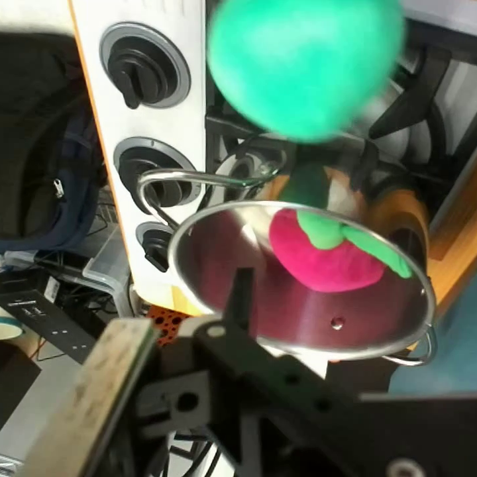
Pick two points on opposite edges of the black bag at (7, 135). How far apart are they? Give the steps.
Actual size ~ 43.7 cm
Endpoints: (3, 32), (12, 249)
Apparent size = sqrt((12 - 3)**2 + (249 - 32)**2) = 217 px
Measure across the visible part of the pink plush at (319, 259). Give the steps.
Actual size ~ 6.2 cm
Endpoints: (269, 231), (366, 286)
Apparent size = sqrt((366 - 269)**2 + (286 - 231)**2) = 112 px
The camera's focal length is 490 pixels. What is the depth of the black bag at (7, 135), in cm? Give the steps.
Distance = focal length * actual size / apparent size = 490 * 43.7 / 217 = 98.7 cm
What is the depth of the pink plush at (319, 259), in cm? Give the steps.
Distance = focal length * actual size / apparent size = 490 * 6.2 / 112 = 27.1 cm
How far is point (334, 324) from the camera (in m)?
0.304
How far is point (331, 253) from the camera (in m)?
0.259
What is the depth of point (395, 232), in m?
0.223
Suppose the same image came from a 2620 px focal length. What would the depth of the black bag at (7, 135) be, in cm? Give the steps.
Distance = focal length * actual size / apparent size = 2620 * 43.7 / 217 = 527.6 cm
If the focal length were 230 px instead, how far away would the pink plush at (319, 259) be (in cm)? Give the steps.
Distance = focal length * actual size / apparent size = 230 * 6.2 / 112 = 12.7 cm
